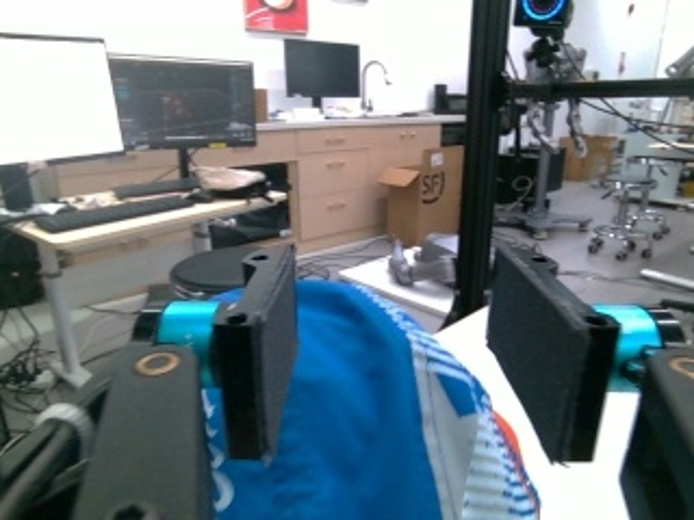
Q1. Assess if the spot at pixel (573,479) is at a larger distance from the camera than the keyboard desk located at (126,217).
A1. No.

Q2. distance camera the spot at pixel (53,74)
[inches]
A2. 54.5

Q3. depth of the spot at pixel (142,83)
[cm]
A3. 164.5

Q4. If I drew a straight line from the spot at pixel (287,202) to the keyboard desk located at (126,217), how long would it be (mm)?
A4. 1595

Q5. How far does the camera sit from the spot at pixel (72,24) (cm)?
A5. 245.3

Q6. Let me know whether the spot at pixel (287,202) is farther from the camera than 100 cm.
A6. Yes.

